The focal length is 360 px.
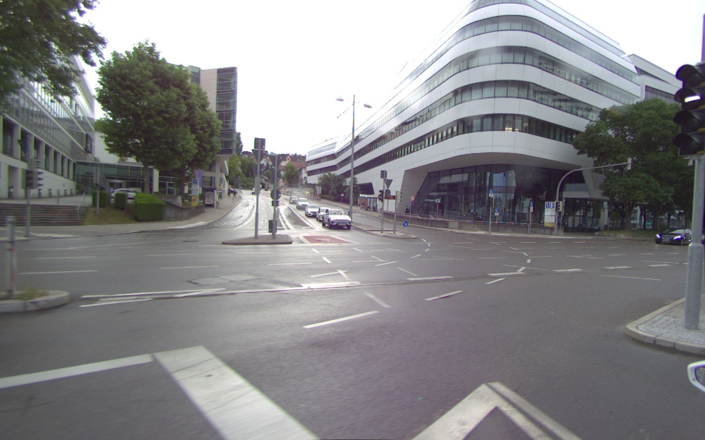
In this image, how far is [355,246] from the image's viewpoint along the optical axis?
687 inches

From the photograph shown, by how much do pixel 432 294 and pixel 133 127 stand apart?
114ft

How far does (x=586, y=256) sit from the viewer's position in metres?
16.5

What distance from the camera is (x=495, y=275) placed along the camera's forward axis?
11.0 m

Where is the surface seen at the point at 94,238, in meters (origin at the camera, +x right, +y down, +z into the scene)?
(-13.52, 0.81, 18.76)

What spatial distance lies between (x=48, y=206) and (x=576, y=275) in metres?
31.6

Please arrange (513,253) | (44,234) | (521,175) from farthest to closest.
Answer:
(521,175) > (44,234) > (513,253)

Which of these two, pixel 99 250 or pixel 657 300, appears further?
pixel 99 250

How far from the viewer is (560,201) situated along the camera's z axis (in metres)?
34.7

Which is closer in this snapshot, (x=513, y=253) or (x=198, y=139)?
(x=513, y=253)

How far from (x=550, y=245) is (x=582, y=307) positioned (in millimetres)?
16463

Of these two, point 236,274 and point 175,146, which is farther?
point 175,146

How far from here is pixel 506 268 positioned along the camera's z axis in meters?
12.1

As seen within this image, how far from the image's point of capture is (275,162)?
774 inches

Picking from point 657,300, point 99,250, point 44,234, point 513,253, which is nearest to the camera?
point 657,300

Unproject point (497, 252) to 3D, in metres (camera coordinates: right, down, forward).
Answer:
(6.66, 1.35, 16.93)

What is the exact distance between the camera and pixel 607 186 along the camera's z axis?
4162 centimetres

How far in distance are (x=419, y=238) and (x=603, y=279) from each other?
13.0m

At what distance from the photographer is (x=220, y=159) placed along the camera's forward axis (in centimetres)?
7887

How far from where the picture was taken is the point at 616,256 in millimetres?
17029

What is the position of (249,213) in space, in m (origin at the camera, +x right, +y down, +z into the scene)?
(-12.76, -1.01, 43.55)

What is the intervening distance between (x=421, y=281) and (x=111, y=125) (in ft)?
114

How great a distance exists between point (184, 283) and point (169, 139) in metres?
32.8
